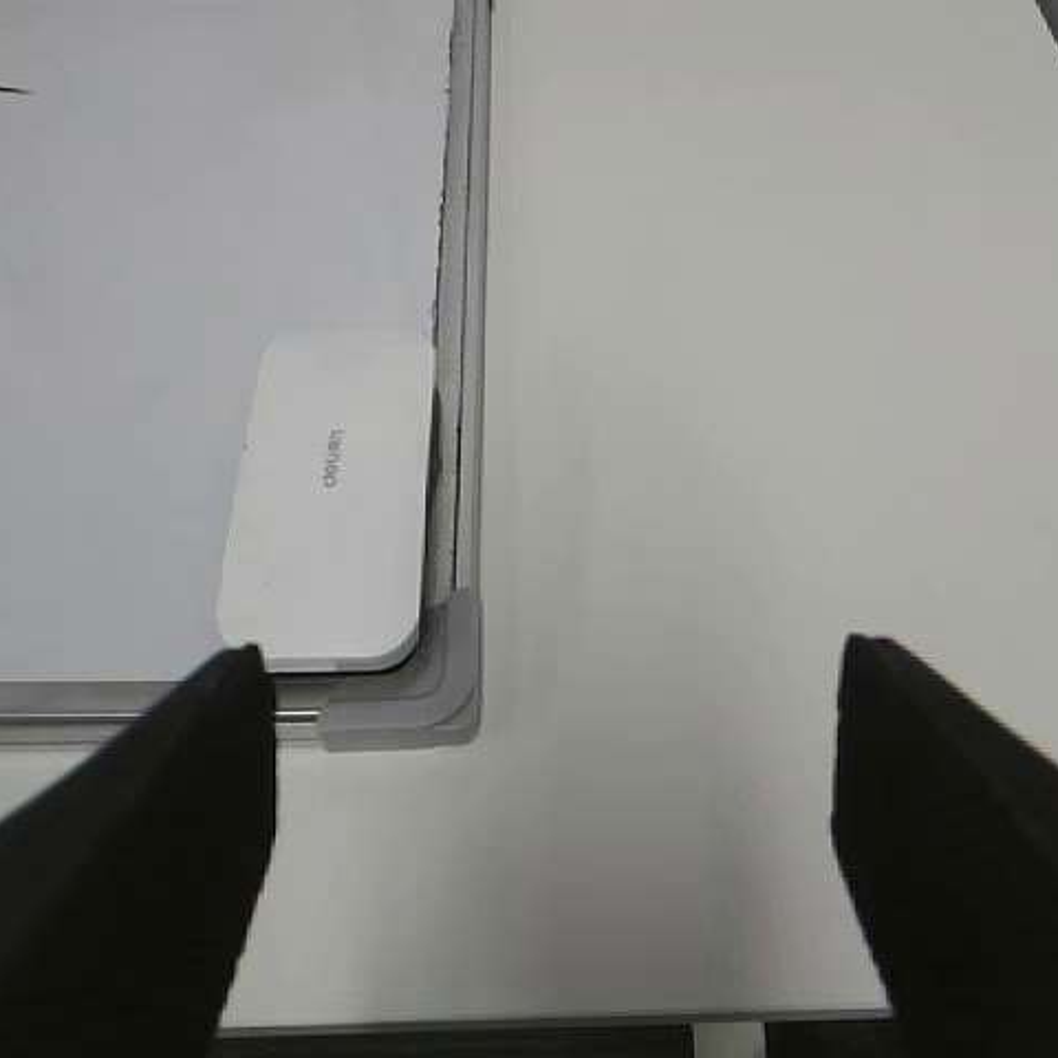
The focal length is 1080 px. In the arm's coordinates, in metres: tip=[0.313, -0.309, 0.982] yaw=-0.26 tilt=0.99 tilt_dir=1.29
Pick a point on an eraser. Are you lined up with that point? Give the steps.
Eraser: pixel (327, 503)
Spot straight below the gripper: (513, 985)
Offset right in the image ~ -0.061 m
Offset up in the image ~ 0.136 m
Image right, in the arm's axes = (cos(yaw), sin(yaw)) = (cos(-0.26), sin(-0.26)) = (0.966, -0.257)
Image up, in the arm's axes = (-sin(yaw), cos(yaw)) = (0.257, 0.966)
Move = offset right * image right + offset up * image up = -0.061 * (0.966, -0.257) + 0.136 * (0.257, 0.966) = (-0.024, 0.147) m
Goal = tip + move = (0.313, -0.309) + (-0.024, 0.147) = (0.289, -0.162) m
Length of the move = sqrt((-0.024)**2 + 0.147**2) = 0.149 m
Lined up (within 0.02 m)? 0.149 >= 0.02, so no
